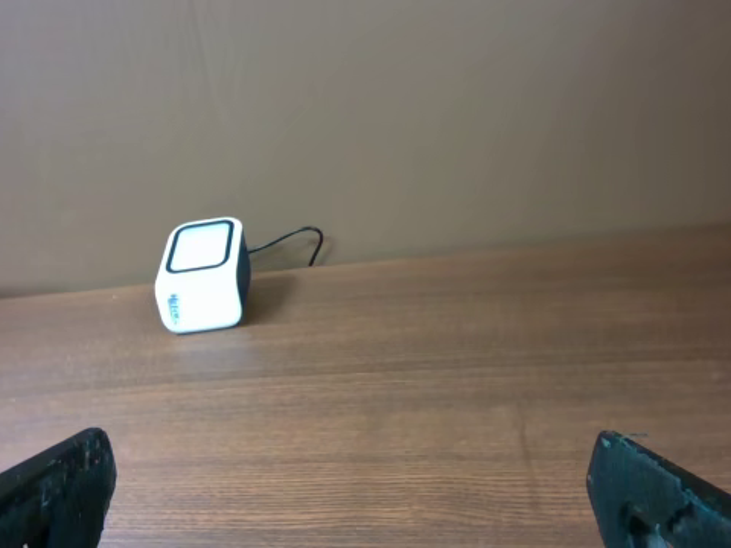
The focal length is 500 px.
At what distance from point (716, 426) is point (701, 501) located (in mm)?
325

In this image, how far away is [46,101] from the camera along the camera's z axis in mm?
590

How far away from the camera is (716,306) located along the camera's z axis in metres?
0.448

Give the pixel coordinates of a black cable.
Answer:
(320, 236)

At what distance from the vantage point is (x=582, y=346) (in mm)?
420

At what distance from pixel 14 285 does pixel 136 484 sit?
0.526 m

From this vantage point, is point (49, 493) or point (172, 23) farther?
point (172, 23)

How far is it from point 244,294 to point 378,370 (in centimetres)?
19.4

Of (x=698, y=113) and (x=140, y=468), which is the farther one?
(x=698, y=113)

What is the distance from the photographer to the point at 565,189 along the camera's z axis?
597mm

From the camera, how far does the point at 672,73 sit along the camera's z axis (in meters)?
0.535

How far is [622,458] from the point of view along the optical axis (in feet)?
0.279

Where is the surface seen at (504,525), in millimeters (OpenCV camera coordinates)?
(79, 143, 282)

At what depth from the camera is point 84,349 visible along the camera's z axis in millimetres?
530

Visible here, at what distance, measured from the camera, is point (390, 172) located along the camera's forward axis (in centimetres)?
60.1

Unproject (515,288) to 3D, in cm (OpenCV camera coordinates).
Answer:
(15.8, 1.5, 52.4)

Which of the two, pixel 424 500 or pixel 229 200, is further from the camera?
pixel 229 200

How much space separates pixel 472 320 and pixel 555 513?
216 millimetres
